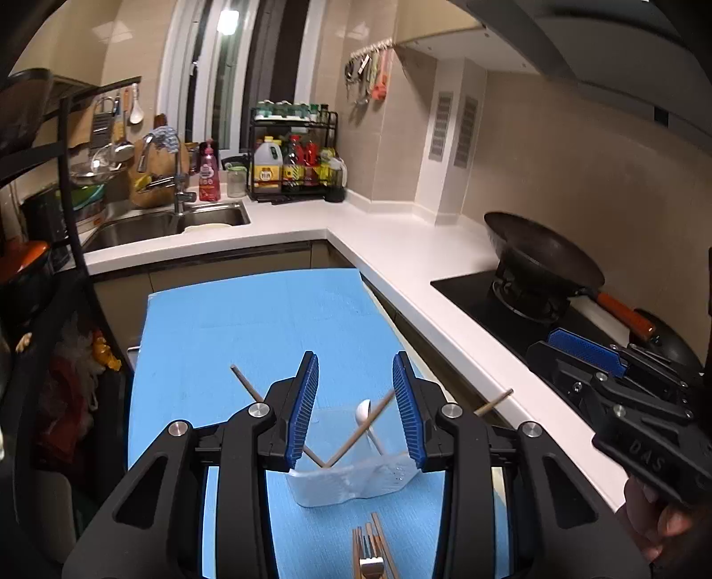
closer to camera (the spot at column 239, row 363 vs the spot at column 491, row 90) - the spot at column 239, row 363
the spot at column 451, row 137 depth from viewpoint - 87 centimetres
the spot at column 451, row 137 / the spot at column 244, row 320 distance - 93 centimetres
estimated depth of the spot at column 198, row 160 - 98 centimetres
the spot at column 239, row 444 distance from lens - 6 centimetres
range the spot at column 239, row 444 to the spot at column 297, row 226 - 84 centimetres
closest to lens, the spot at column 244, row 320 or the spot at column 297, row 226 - the spot at column 244, row 320
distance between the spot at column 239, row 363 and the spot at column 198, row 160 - 103 centimetres
